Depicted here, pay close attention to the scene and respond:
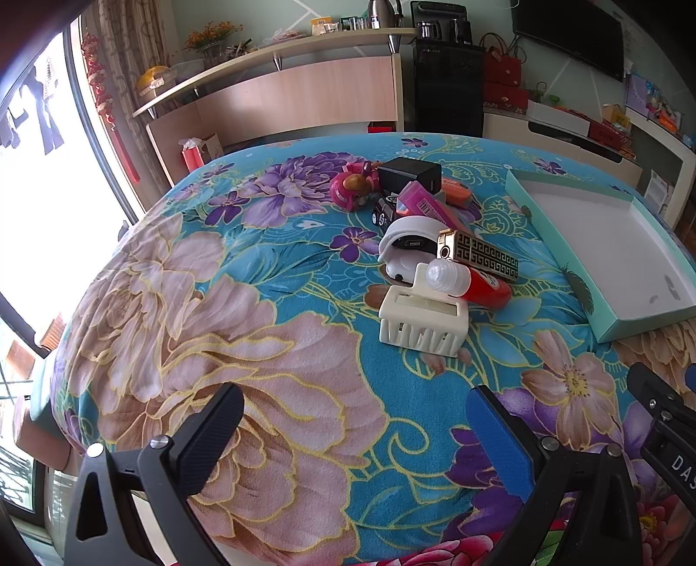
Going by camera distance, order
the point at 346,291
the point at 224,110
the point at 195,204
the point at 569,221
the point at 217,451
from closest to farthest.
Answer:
the point at 217,451 < the point at 346,291 < the point at 569,221 < the point at 195,204 < the point at 224,110

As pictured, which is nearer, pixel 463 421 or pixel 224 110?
pixel 463 421

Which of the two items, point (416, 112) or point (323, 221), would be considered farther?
point (416, 112)

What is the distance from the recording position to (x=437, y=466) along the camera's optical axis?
117 mm

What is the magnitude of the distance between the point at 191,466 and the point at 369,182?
0.897 ft

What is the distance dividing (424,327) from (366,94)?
1.471 m

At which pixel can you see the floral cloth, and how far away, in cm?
(243,357), 17.3 cm

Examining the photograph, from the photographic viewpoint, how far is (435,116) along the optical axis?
1.005m

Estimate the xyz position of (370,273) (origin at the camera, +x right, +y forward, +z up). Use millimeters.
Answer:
(14, 208, 27)

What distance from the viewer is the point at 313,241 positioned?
0.239m

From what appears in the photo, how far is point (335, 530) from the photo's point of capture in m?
0.102

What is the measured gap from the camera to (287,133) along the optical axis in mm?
1453

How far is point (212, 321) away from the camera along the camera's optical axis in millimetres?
194

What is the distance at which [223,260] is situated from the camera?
240 mm

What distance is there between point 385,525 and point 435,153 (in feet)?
1.429

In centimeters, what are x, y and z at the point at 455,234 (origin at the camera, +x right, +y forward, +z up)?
(6.1, 14.8, 4.4)

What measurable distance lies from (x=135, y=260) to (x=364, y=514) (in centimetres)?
37.2

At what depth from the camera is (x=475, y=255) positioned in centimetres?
15.5
